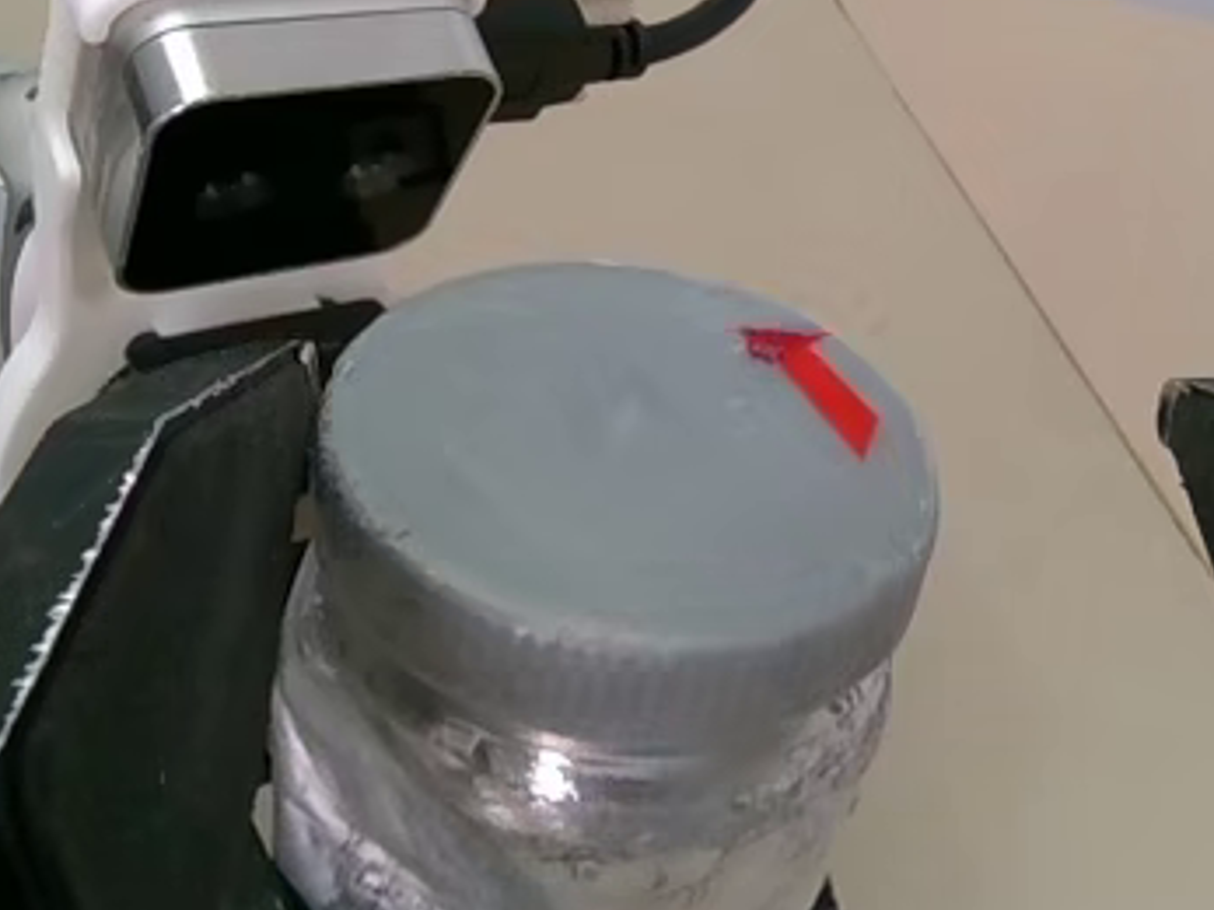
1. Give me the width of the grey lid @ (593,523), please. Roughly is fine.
5 centimeters.
